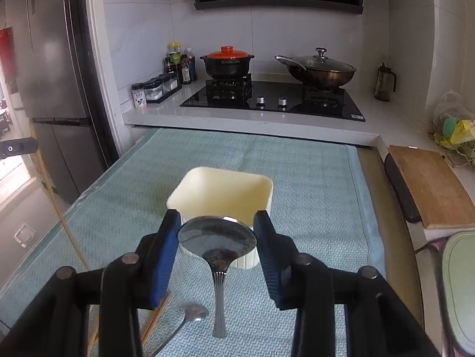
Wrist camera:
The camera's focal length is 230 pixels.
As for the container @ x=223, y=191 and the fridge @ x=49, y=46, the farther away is the fridge.
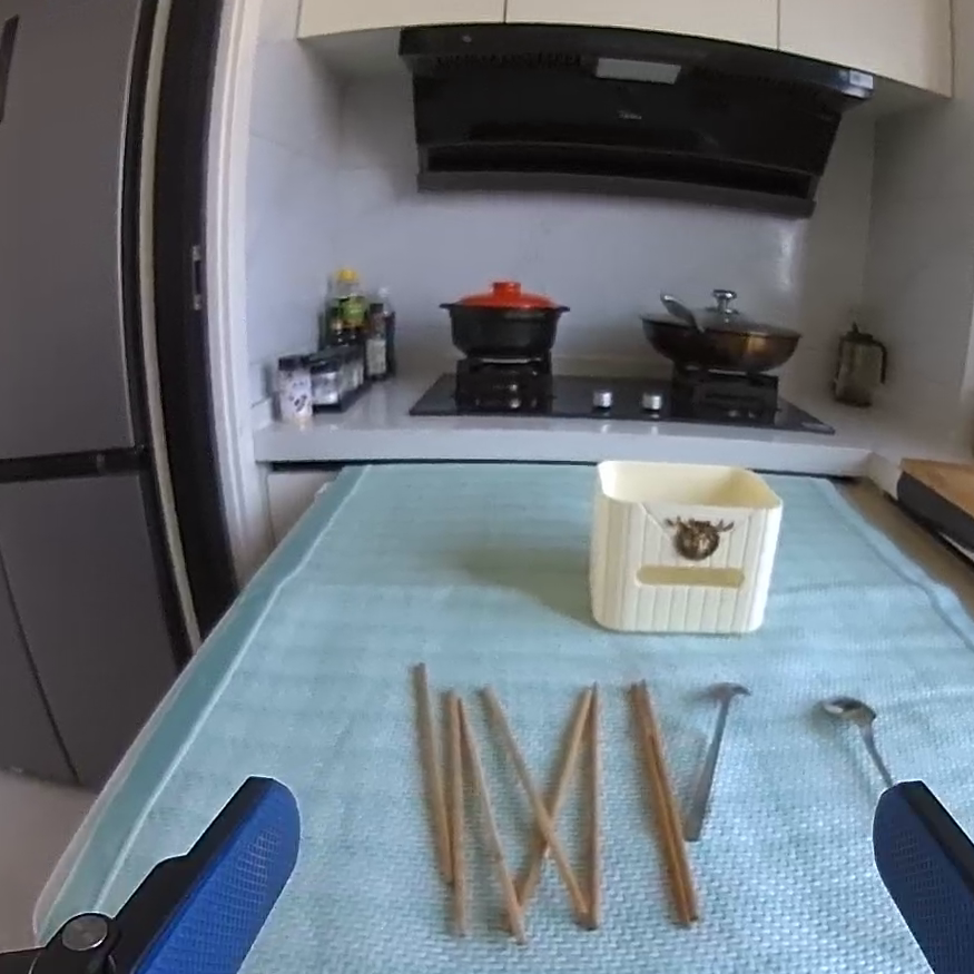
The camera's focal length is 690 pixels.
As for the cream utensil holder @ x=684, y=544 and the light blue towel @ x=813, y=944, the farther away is the cream utensil holder.
